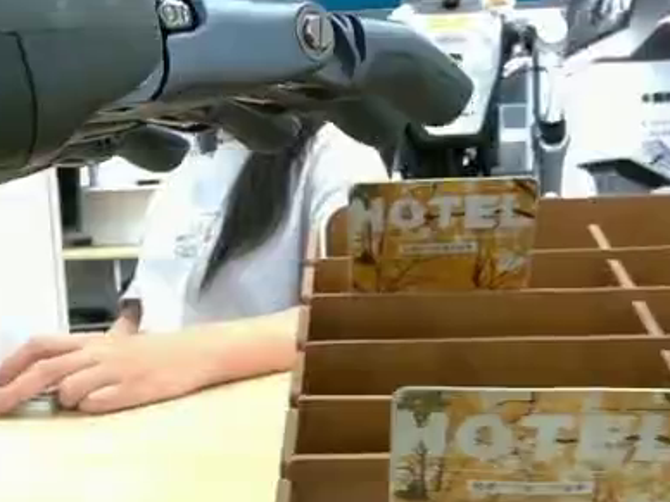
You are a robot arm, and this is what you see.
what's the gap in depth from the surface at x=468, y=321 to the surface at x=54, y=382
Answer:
It's 268 mm deeper.
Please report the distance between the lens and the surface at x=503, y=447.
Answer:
It's 136 mm away.
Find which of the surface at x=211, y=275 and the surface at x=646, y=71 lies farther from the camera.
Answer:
The surface at x=646, y=71 lies farther out.
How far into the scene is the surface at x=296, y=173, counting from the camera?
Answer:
Around 857 mm.
